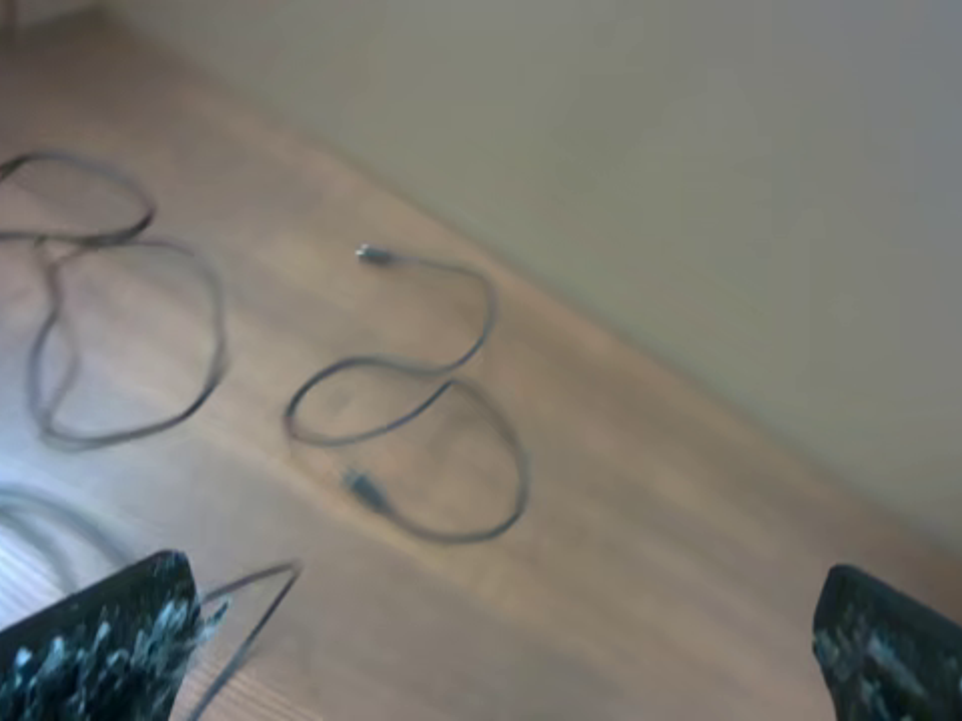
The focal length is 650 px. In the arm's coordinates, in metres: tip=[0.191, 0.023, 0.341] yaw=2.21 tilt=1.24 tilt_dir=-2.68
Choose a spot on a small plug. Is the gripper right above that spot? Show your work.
Small plug: pixel (357, 481)
Where the gripper would land: below the image
Gap right in the image ≈ 0.044 m
Gap up in the image ≈ 0.229 m
Image right, in the arm's axes = (cos(yaw), sin(yaw)) = (cos(2.21), sin(2.21)) = (-0.597, 0.803)
Image up, in the arm's axes = (-sin(yaw), cos(yaw)) = (-0.803, -0.597)
Move = gap right * image right + gap up * image up = 0.044 * (-0.597, 0.803) + 0.229 * (-0.803, -0.597) = (-0.210, -0.101) m
New position = tip + move = (0.191, 0.023) + (-0.210, -0.101) = (-0.019, -0.078) m
Length of the move = sqrt((-0.210)^2 + (-0.101)^2) = 0.233 m
Lined up (within 0.02 m)? 0.233 >= 0.02, so no
